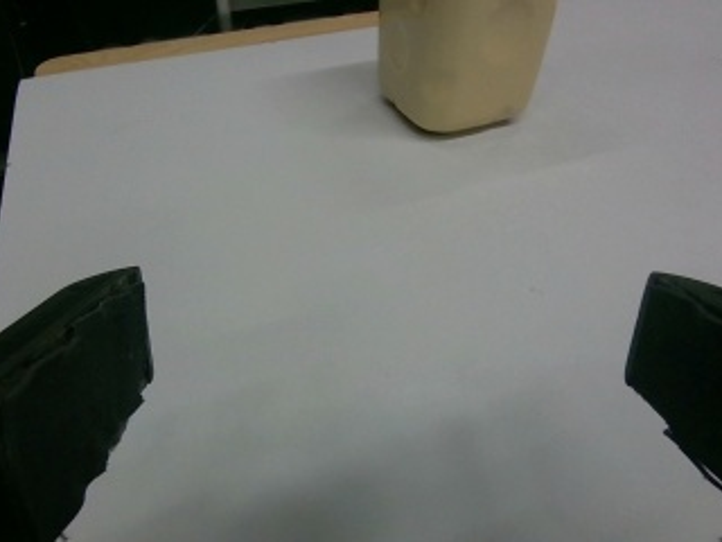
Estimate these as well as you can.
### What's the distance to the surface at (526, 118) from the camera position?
0.332 metres.

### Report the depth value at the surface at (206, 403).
0.178 metres.

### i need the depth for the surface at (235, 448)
0.166 metres.

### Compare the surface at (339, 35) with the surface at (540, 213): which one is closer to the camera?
The surface at (540, 213).

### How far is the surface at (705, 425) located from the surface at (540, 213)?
0.195 metres.

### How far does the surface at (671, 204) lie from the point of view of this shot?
0.268 metres.

